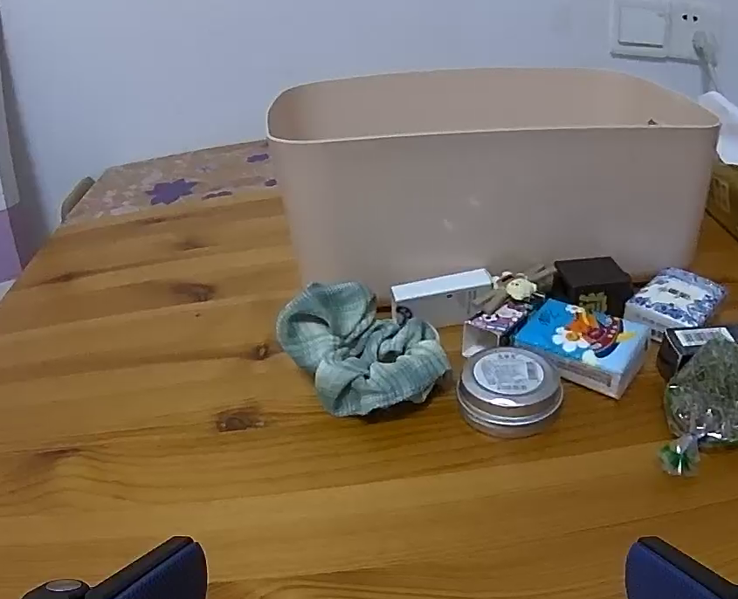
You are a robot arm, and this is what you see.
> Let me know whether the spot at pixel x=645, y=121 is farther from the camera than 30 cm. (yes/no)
yes
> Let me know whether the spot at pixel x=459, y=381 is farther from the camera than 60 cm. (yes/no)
no
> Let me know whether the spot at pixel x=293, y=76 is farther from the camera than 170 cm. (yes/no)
no
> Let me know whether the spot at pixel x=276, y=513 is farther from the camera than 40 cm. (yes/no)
no
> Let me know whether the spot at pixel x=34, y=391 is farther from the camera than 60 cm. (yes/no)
no
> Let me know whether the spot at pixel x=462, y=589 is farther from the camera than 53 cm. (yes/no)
no
